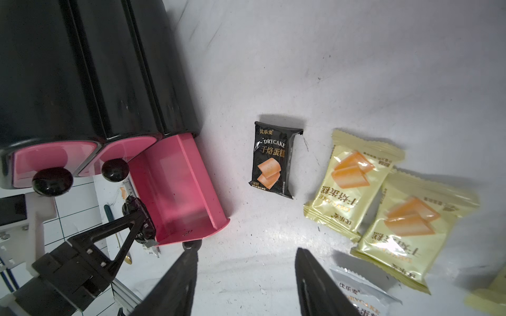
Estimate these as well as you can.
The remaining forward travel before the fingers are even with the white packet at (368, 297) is 3.3 centimeters.
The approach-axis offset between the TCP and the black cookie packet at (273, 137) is 11.2 centimeters.
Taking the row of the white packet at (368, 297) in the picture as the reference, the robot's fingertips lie above it.
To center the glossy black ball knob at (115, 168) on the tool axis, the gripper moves 17.5 centimeters to the left and 2.6 centimeters down.
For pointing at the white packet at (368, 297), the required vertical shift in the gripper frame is down.
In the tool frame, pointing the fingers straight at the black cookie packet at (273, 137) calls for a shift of 2.4 centimeters to the right and 2.4 centimeters up.
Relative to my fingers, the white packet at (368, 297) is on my right.
